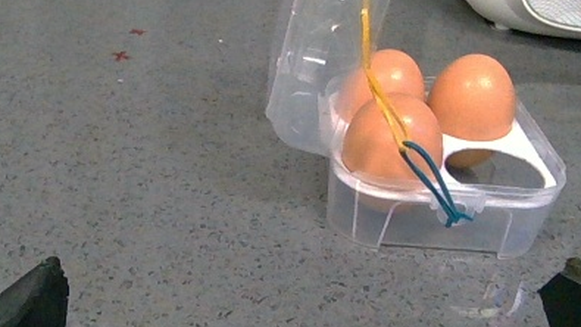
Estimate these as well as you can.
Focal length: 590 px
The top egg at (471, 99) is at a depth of 28.4cm.
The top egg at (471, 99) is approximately 4.1cm in width.
